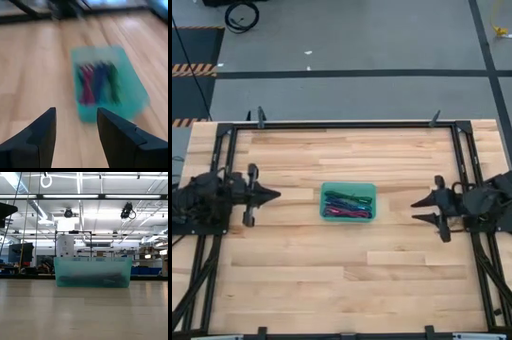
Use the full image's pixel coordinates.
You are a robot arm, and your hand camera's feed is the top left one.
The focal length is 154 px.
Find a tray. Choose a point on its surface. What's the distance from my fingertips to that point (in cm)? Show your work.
Where the fingertips would meet: at (79, 112), depth ~ 10.9 cm
Tray: at (136, 102), depth ~ 27.4 cm
Forward = object depth - fingertip depth = 27.4 - 10.9 = 16.5 cm
Right of the fingertips ~ 11.9 cm
Down from the fingertips ~ 1.1 cm
Straight-line distance = sqrt(forward**2 + right**2 + down**2) = sqrt(16.5**2 + 11.9**2 + 1.1**2) = 20.4 cm
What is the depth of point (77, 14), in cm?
64.9
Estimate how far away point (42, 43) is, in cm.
53.4
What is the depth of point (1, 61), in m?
0.472
